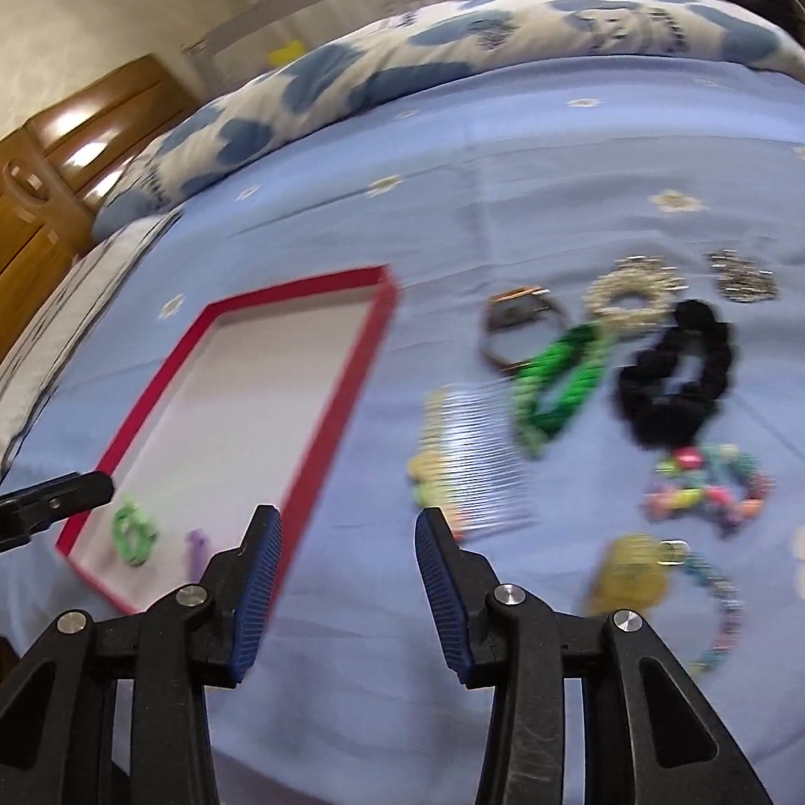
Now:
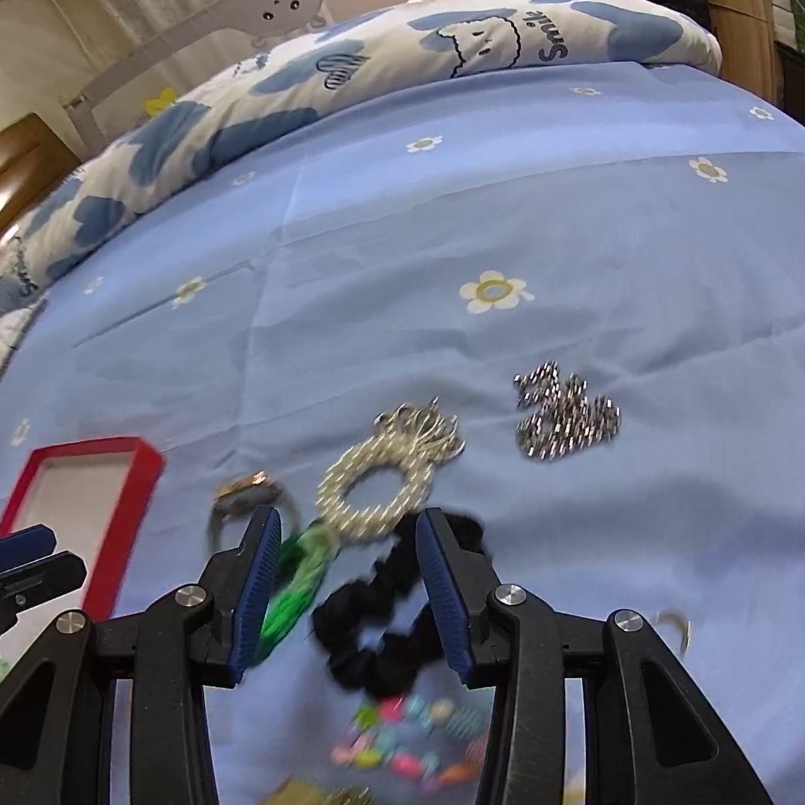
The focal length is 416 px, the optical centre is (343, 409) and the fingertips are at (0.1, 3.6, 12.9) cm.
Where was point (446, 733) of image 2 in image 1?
[737, 473]
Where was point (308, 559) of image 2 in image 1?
[594, 341]
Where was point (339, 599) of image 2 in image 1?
[637, 360]
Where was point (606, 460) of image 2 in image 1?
[782, 306]
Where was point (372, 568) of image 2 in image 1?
[655, 340]
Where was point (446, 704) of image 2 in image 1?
[732, 450]
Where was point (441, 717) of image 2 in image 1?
[731, 460]
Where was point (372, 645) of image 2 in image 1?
[665, 399]
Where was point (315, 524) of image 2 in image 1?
[594, 318]
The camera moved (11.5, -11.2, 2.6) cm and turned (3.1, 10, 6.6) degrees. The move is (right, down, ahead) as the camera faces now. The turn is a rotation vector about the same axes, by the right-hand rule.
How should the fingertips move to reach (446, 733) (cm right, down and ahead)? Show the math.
Same point in image 1: (737, 473)
Lens distortion: too large to triangulate
Depth by eye ≈ 12.4 cm
Right of the camera ≈ 4.1 cm
Down from the camera ≈ 12.8 cm
From the fingertips = (right, down, depth) - fingertips = (4.1, 12.8, 12.4) - (0.1, 3.6, 12.9) = (4.0, 9.2, -0.5) cm
Between the fingers? no
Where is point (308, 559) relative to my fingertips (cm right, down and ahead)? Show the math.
Same point in image 1: (594, 341)
Lens distortion: too large to triangulate
Depth by eye ≈ 19.0 cm
Right of the camera ≈ -1.7 cm
Down from the camera ≈ 7.2 cm
From the fingertips = (right, down, depth) - fingertips = (-1.7, 7.2, 19.0) - (0.1, 3.6, 12.9) = (-1.8, 3.6, 6.1) cm
Between the fingers? no
